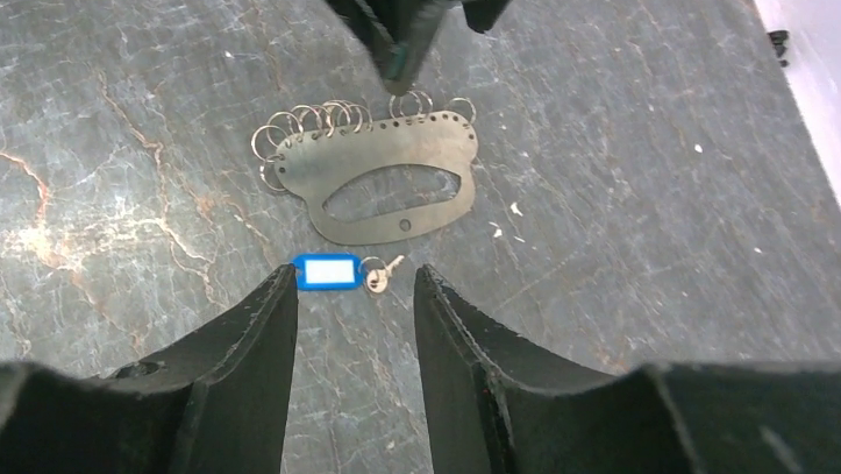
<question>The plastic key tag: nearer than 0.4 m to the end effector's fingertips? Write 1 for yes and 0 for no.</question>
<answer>1</answer>
